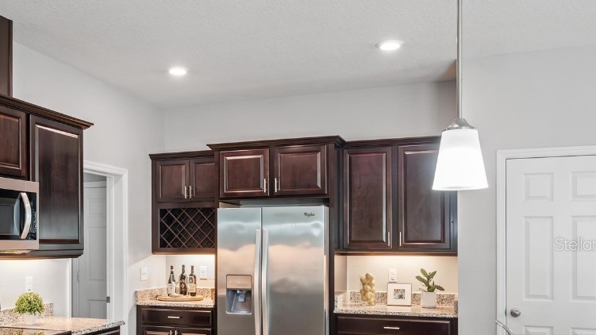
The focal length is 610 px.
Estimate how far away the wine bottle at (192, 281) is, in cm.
598.8
